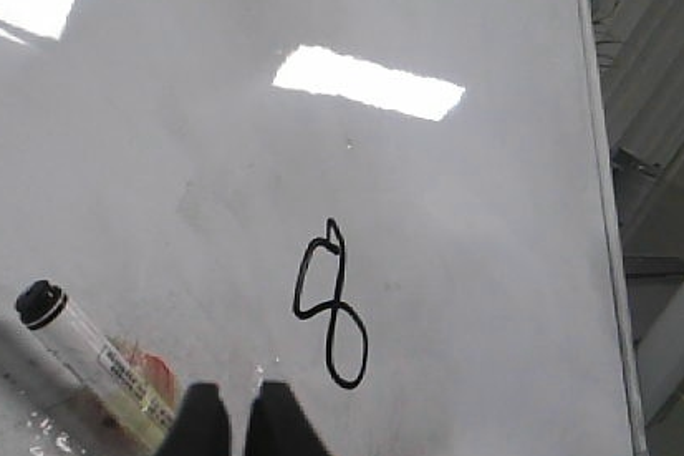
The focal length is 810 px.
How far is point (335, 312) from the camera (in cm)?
39.8
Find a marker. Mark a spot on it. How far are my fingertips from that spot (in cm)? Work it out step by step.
Where the fingertips would meet: at (240, 441), depth ≈ 11.6 cm
Marker: at (70, 337), depth ≈ 25.8 cm
Ahead = object depth − fingertip depth = 25.8 − 11.6 = 14.2 cm
Right of the fingertips ≈ -5.4 cm
Down from the fingertips ≈ 0.8 cm
Total distance = √(ahead² + right² + down²) = √(14.2² + (-5.4)² + 0.8²) = 15.2 cm
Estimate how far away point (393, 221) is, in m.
0.444
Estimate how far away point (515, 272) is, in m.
0.541
